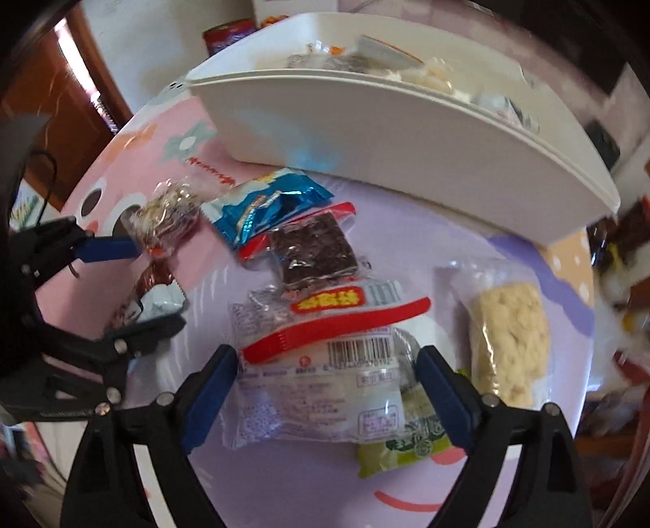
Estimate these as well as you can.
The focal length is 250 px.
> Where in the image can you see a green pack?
x=406, y=447
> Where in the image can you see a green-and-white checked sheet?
This image doesn't seem to have a green-and-white checked sheet in it.
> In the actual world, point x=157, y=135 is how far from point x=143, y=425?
31.1 centimetres
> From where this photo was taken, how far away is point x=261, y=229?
13.4 centimetres
